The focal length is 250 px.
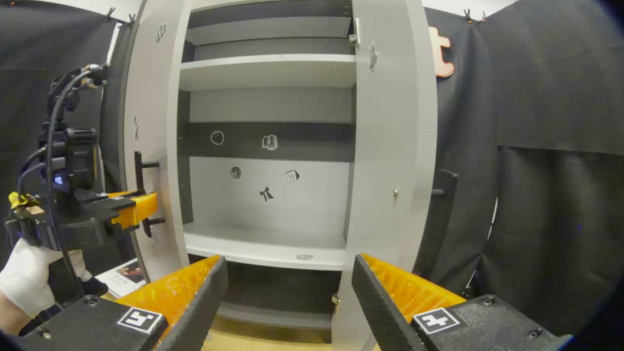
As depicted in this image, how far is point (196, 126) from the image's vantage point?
0.644m

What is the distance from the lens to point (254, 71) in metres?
0.468

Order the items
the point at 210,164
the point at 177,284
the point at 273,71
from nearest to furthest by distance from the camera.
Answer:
the point at 177,284 → the point at 273,71 → the point at 210,164

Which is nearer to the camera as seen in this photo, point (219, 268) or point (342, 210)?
point (219, 268)

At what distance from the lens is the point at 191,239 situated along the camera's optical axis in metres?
0.546

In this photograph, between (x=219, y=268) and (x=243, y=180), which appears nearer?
(x=219, y=268)

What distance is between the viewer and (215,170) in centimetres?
66.9

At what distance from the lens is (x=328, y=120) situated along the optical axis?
0.646 m

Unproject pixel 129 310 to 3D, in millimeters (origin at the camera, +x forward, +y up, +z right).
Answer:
(58, -58, -65)

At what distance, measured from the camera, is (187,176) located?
65.9 centimetres

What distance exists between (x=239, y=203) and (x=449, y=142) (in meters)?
0.691

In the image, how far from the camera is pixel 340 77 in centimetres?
51.3

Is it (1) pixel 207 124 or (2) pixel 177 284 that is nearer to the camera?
(2) pixel 177 284

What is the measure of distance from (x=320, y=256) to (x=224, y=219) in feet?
1.105

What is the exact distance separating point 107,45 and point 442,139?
1.422 meters

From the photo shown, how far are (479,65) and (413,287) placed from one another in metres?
0.955

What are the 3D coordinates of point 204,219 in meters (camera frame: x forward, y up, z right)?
(0.696, -0.156, -0.325)

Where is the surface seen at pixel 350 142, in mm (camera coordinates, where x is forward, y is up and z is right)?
(655, 100, 106)

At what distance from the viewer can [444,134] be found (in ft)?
2.315

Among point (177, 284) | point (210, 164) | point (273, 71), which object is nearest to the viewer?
point (177, 284)

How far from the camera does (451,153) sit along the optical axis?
2.349 feet

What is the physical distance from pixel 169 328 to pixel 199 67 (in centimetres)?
50.1

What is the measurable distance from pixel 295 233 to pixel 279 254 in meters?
0.171
